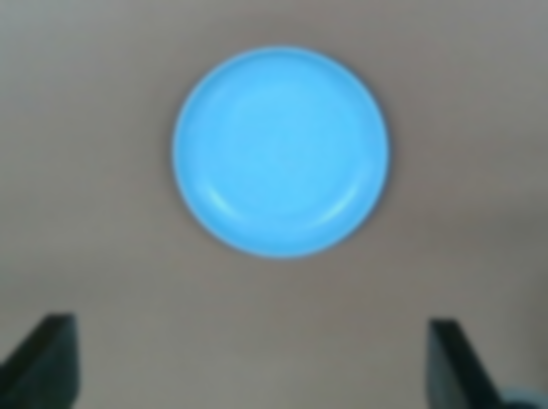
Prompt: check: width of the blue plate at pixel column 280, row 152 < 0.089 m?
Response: no

